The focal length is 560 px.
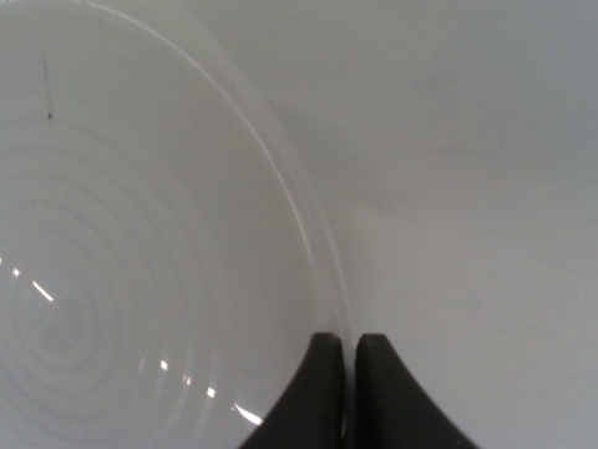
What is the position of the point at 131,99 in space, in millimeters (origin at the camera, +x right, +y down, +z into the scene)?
(-38, -28, 130)

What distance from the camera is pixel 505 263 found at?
244 millimetres

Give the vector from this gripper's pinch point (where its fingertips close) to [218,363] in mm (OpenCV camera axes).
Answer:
(-30, 2, 20)

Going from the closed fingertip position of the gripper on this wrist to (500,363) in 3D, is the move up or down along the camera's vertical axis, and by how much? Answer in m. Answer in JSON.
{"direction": "down", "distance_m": 0.030}

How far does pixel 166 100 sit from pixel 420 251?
0.517 feet

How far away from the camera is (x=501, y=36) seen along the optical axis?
0.237 meters

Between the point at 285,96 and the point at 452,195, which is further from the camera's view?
the point at 285,96

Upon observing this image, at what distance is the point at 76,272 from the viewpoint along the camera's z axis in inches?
5.52

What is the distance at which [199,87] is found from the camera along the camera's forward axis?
0.422 ft

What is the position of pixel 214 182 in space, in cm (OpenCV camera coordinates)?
(-1.9, -1.0, 13.1)

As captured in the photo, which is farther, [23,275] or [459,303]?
[459,303]

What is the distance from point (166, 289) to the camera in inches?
5.39

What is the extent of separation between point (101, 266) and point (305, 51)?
0.535 ft

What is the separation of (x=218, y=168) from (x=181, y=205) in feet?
0.041

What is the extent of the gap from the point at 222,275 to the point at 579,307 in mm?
173

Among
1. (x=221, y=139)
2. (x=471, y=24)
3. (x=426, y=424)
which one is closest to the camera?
(x=426, y=424)

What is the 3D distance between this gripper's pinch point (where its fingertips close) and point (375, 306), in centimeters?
14.8

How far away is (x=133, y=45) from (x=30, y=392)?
3.61 inches

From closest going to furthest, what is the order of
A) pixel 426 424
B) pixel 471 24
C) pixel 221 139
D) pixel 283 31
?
pixel 426 424, pixel 221 139, pixel 471 24, pixel 283 31

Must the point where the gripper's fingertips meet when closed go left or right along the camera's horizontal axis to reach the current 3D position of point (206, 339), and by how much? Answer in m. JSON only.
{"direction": "left", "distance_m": 0.033}

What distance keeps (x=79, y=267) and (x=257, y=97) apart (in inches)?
6.12

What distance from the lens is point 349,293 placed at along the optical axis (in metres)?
0.268

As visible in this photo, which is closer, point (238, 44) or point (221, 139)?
point (221, 139)

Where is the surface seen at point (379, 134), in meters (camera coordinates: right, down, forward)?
(0.037, -0.041, 0.257)

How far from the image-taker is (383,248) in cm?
26.1

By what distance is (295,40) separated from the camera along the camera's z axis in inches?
10.44

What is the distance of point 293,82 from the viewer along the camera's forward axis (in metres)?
0.268
